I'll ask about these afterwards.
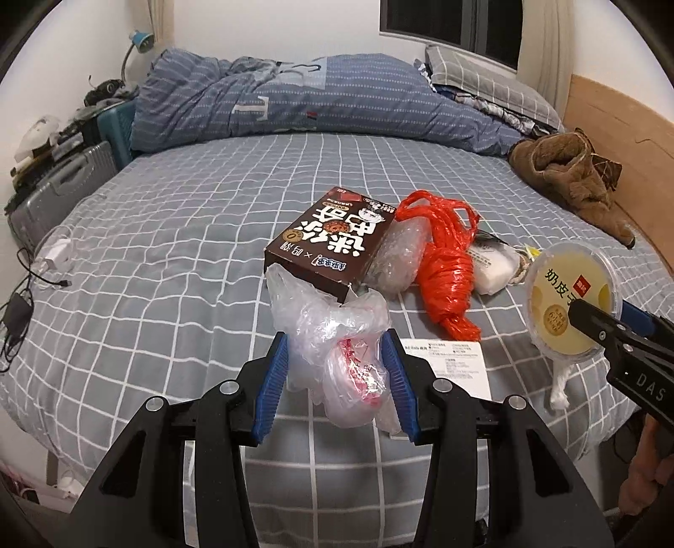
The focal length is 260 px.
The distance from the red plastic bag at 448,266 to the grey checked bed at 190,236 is 33.3 cm.
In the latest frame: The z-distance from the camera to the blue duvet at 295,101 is 67.7 cm.
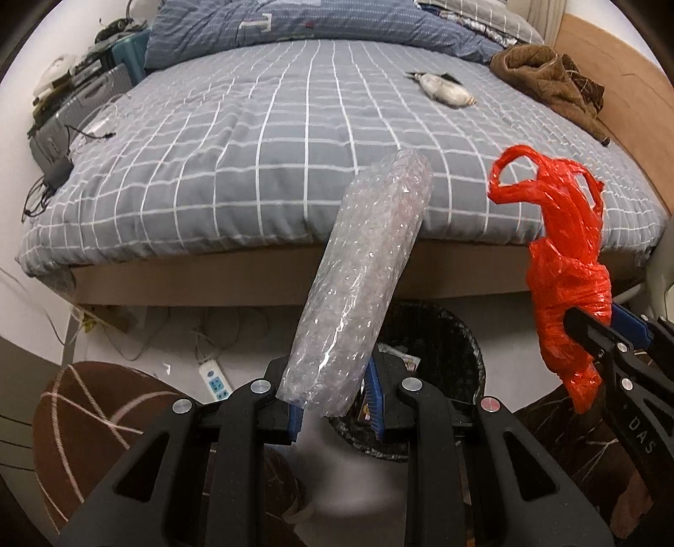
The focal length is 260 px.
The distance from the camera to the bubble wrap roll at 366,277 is 8.8 cm.
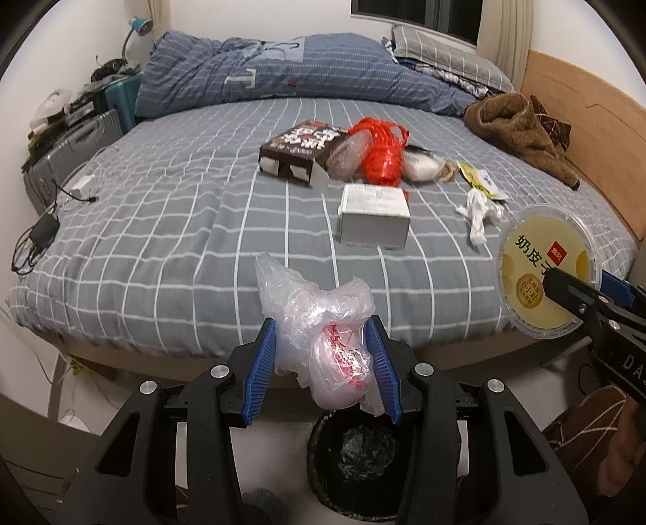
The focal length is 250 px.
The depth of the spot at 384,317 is 22.9 cm.
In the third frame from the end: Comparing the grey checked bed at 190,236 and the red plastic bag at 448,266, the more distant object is the grey checked bed.
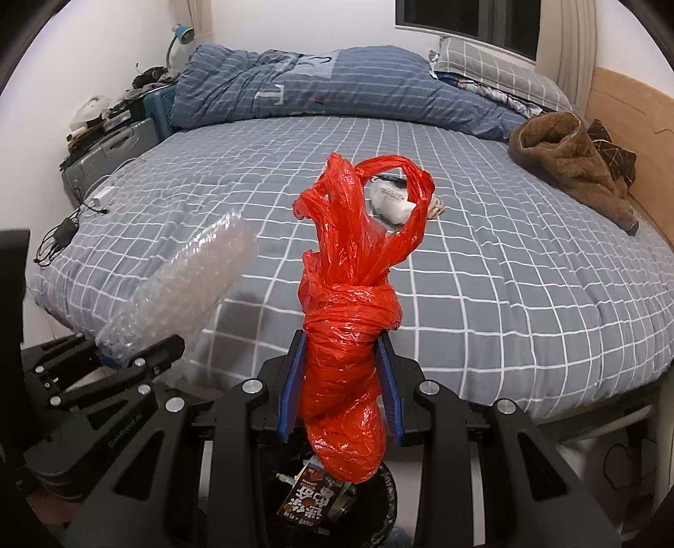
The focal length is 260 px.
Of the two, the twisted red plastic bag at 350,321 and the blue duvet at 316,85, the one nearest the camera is the twisted red plastic bag.
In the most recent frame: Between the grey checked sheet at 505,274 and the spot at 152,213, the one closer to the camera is the grey checked sheet at 505,274.
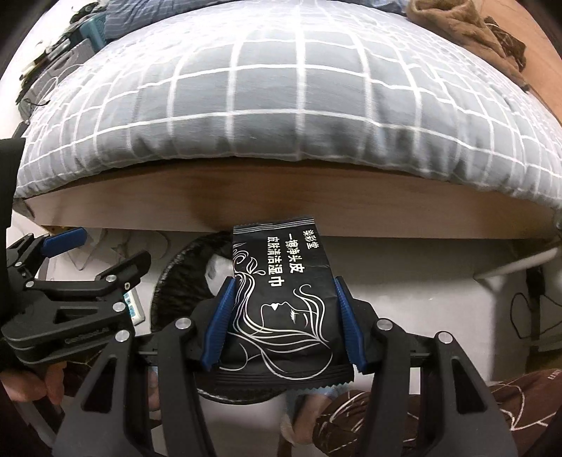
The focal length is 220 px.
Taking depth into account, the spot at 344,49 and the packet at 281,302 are 18.7 cm apart.
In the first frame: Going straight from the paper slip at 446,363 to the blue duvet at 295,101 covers 82.4 cm.
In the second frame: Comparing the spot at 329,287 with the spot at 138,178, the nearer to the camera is the spot at 329,287.
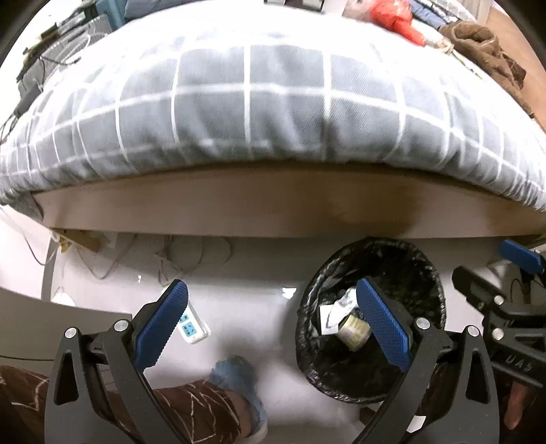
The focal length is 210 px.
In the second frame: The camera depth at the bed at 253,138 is 24.2 cm.
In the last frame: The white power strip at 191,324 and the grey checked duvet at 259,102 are 53.1 cm apart.
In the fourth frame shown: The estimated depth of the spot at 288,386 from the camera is 7.6 cm.
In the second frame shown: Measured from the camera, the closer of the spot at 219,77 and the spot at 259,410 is the spot at 259,410.
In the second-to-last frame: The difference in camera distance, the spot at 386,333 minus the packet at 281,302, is -3.4 cm.
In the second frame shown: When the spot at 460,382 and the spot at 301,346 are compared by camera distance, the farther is the spot at 460,382.
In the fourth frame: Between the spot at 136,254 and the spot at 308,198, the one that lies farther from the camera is the spot at 136,254.
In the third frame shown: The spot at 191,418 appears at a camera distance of 5.1 cm.
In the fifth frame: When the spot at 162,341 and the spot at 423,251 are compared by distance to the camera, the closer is the spot at 162,341.
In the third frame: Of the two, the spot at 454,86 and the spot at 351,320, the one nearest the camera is the spot at 351,320.
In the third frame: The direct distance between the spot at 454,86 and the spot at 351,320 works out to 122.7 cm.
